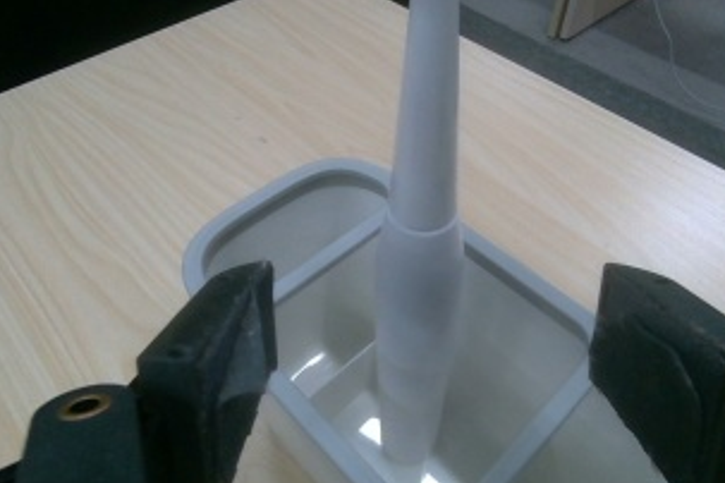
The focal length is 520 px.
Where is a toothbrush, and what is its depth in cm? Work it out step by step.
Position in the image: (419, 254)
Edges: (386, 218), (458, 218)
Apparent size = 458 - 386 = 72 px
True size ~ 1.6 cm
Depth = focal length * true size / apparent size = 520 * 1.6 / 72 = 11.6 cm
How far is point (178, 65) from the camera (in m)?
0.407
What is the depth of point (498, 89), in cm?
38.8
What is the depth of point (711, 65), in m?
1.380
